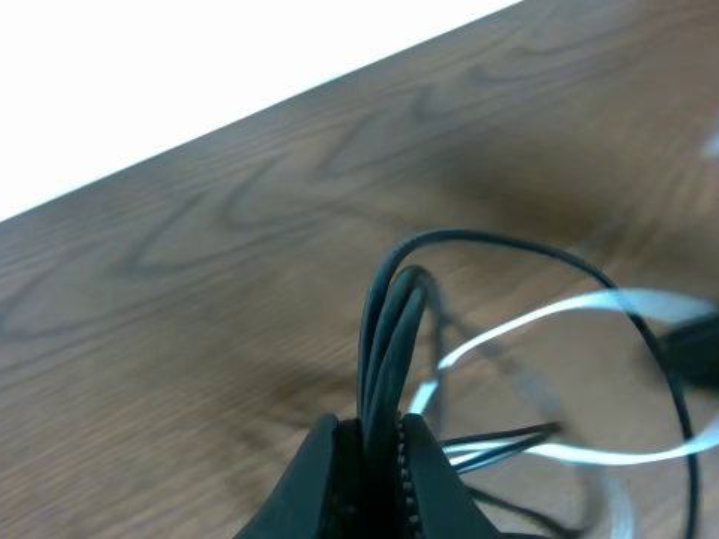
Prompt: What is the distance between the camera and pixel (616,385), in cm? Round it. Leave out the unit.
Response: 41

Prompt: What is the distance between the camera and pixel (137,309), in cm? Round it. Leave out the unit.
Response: 41

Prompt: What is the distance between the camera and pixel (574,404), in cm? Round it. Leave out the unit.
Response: 40

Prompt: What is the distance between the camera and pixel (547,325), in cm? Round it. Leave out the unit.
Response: 43

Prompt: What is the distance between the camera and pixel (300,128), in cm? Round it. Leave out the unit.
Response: 51

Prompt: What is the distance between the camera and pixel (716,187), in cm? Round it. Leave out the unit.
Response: 51

